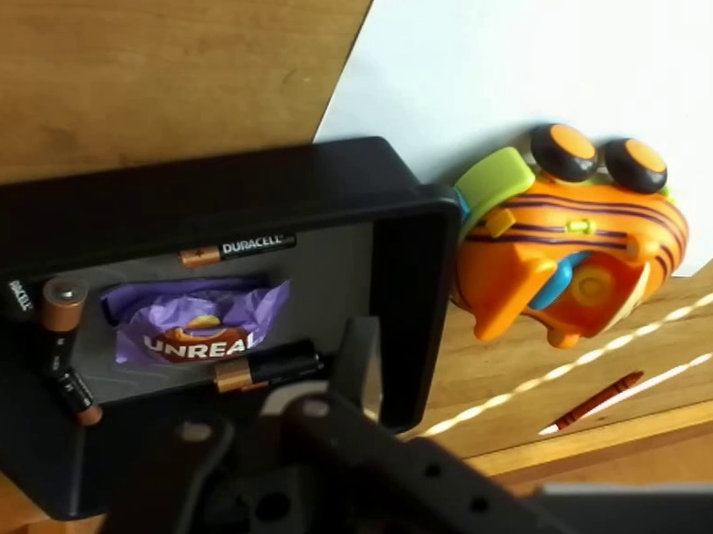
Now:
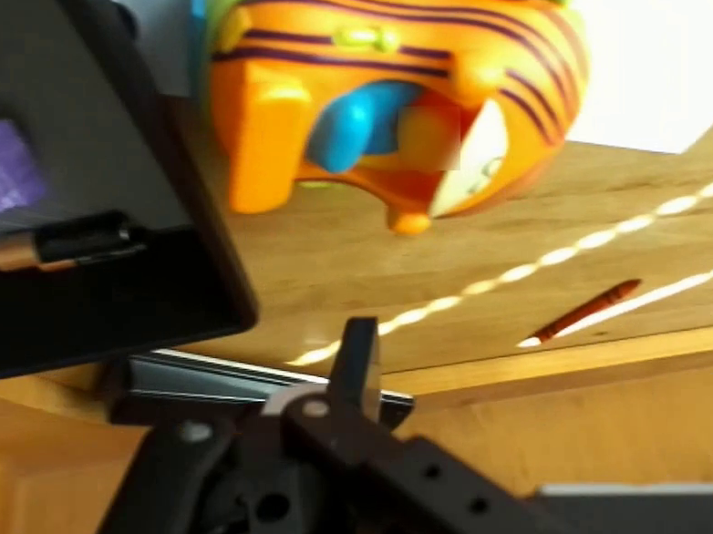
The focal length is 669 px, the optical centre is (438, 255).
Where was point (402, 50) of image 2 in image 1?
[597, 233]
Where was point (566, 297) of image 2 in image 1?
[586, 389]
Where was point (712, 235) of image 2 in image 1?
[696, 334]
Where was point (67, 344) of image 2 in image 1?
hidden
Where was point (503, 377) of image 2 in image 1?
[527, 463]
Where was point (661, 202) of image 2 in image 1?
[669, 312]
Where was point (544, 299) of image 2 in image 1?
[570, 392]
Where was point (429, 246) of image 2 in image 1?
[504, 354]
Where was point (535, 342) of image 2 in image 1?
[554, 429]
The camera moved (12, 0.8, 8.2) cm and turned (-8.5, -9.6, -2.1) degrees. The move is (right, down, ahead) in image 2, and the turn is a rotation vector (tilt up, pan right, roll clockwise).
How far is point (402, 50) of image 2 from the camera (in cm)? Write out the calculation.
Same point in image 1: (597, 233)
Lens distortion: small
Without the rotation = (597, 233) rotated by (8.5, 9.6, 2.1) degrees = (728, 137)
Disparity in x = 728 - 402 = 326 px
Pixels from centre = 728 - 438 = 290 px
Depth = (focal length × move right - pixels from centre × move ahead) / disparity = (669 × 12 - 290 × 8.2) / 326 = (8028 - 2378) / 326 = 5650 / 326 = 17.3 cm
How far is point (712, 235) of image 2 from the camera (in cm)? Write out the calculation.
Same point in image 1: (696, 334)
Lens distortion: small
Without the rotation = (696, 334) rotated by (8.5, 9.6, 2.1) degrees = (831, 249)
Disparity in x = 831 - 712 = 119 px
Pixels from centre = 831 - 438 = 393 px
Depth = (focal length × move right - pixels from centre × move ahead) / disparity = (669 × 12 - 393 × 8.2) / 119 = (8028 - 3222.6) / 119 = 4805.4 / 119 = 40.4 cm
